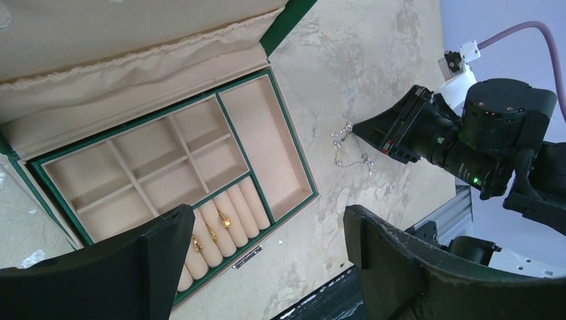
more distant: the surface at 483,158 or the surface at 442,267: The surface at 483,158
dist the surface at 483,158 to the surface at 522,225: 51cm
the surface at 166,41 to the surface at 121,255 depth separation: 12cm
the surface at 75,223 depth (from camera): 21cm
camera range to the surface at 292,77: 39cm
